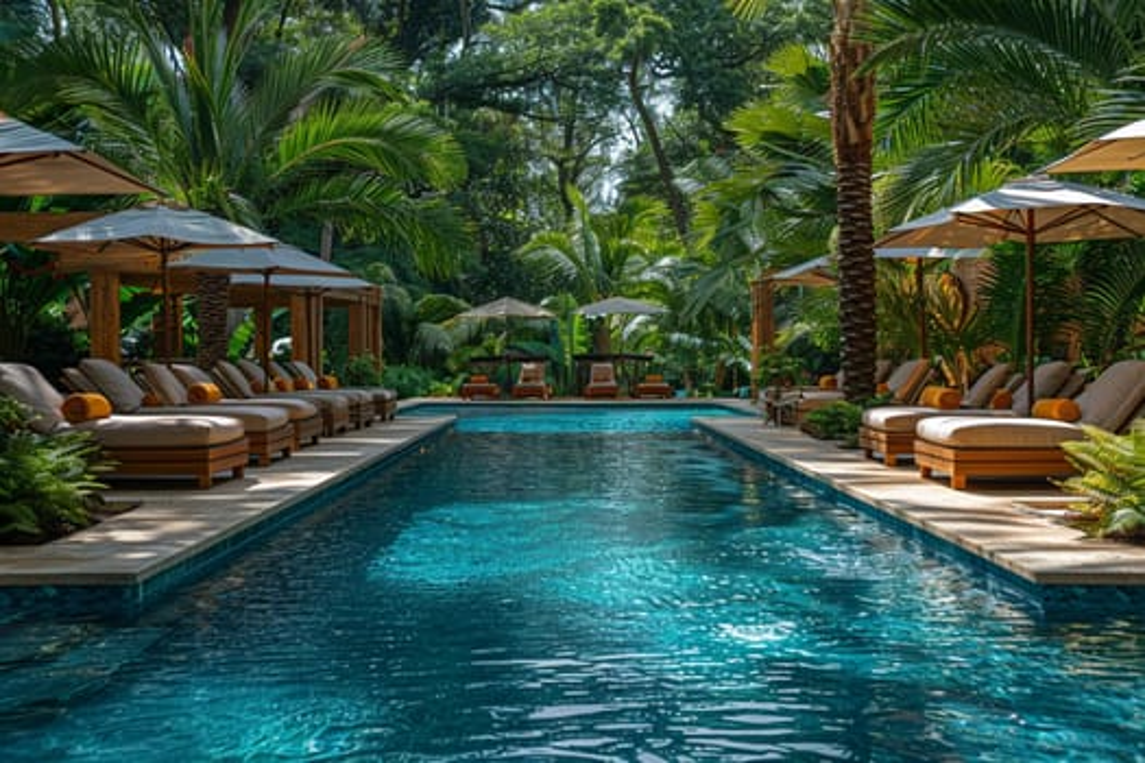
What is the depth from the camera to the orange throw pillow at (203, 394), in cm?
1256.2
